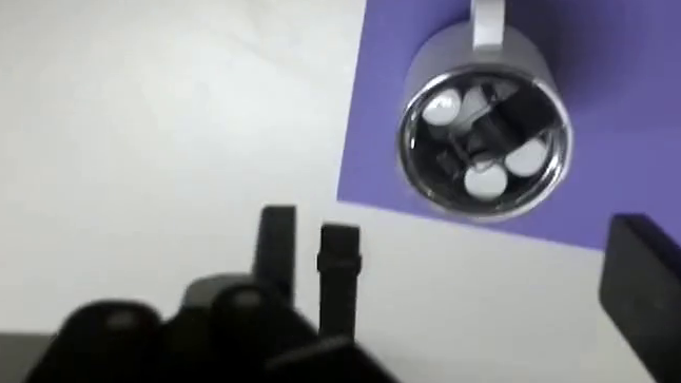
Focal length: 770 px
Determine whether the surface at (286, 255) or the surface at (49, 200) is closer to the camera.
the surface at (286, 255)

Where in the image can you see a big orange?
not in frame

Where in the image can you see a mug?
(428, 63)

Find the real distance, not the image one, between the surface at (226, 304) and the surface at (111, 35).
16.3 in

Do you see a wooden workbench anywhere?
no

